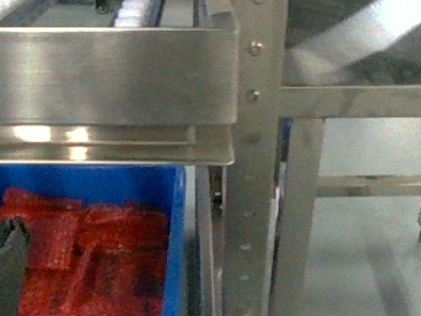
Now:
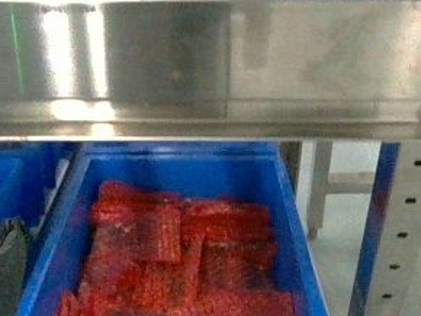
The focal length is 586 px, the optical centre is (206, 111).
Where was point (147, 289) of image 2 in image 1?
[28, 297]
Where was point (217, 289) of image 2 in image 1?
[97, 297]
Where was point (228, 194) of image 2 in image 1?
[132, 201]
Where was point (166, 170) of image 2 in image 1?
[71, 177]
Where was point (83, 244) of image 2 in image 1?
out of view
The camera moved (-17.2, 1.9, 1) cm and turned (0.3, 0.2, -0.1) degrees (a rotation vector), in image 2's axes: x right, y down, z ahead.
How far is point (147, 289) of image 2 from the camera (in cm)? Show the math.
Same point in image 1: (28, 297)
Lens distortion: small
Corrected for the turn = (28, 297) rotated by (-0.3, -0.2, 0.1) degrees = (25, 300)
Parallax in x = 25 - 147 = -122 px
Pixels from centre = 25 - 206 = -181 px
Depth = (focal length × move right - pixels from centre × move ahead) / parallax = (586 × (-17.2) - (-181) × 1) / (-122) = (-10079.2 - (-181)) / (-122) = -9898.2 / (-122) = 81.1 cm
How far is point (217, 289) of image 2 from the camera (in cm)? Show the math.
Same point in image 1: (97, 297)
Lens distortion: small
Corrected for the turn = (97, 297) rotated by (-0.3, -0.2, 0.1) degrees = (94, 300)
Parallax in x = 94 - 217 = -123 px
Pixels from centre = 94 - 206 = -112 px
Depth = (focal length × move right - pixels from centre × move ahead) / parallax = (586 × (-17.2) - (-112) × 1) / (-123) = (-10079.2 - (-112)) / (-123) = -9967.2 / (-123) = 81.0 cm
